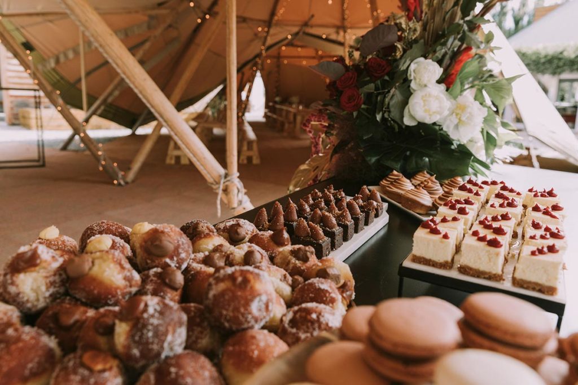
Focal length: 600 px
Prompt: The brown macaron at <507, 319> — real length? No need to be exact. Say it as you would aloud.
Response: five centimetres

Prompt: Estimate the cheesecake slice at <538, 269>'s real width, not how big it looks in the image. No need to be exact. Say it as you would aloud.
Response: five centimetres

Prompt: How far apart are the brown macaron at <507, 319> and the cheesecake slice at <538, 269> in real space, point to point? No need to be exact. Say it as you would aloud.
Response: twenty-six centimetres

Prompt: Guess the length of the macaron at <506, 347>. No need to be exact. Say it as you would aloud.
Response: five centimetres

